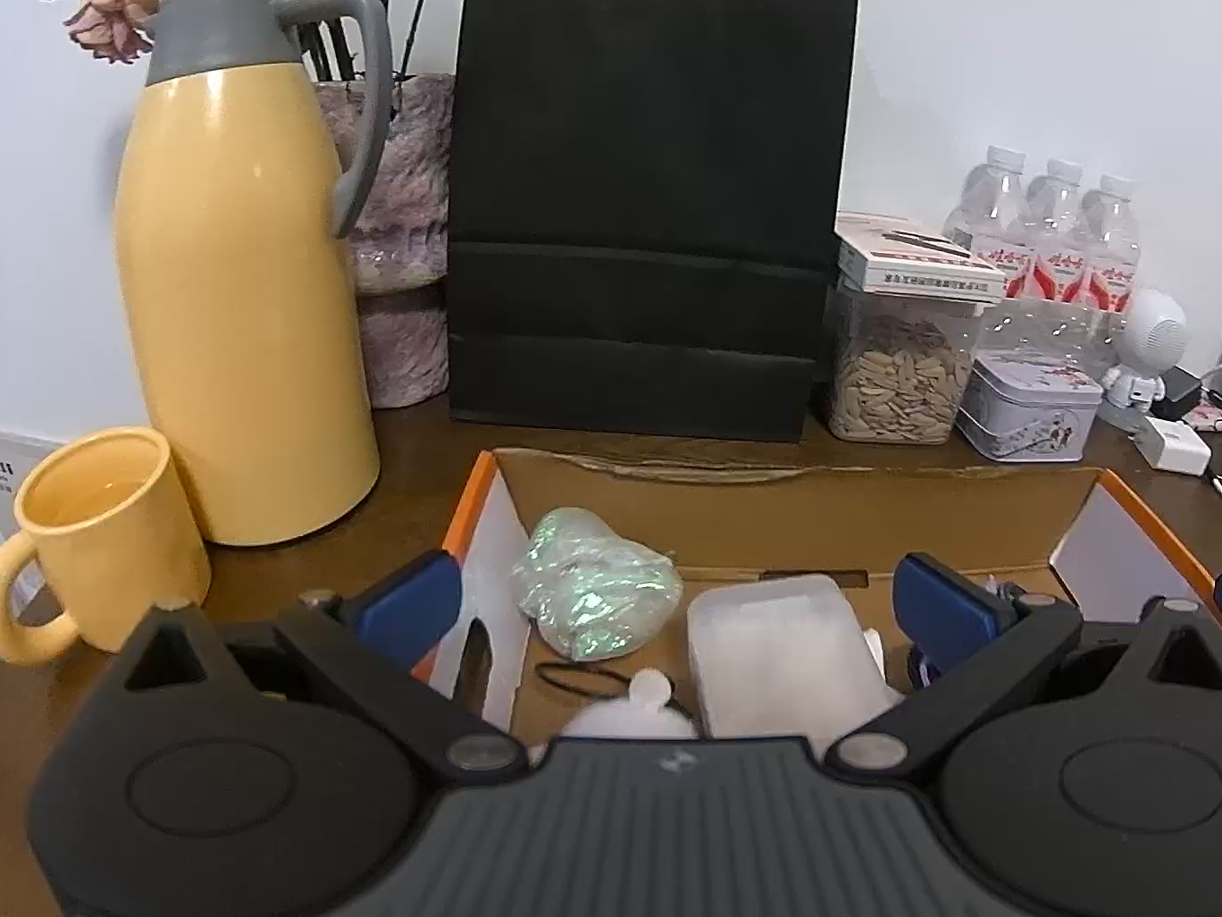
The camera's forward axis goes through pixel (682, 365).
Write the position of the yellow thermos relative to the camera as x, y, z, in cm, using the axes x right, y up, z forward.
(-21.4, 5.2, 26.1)
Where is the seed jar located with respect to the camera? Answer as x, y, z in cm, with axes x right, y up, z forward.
(15.3, 2.0, 45.1)
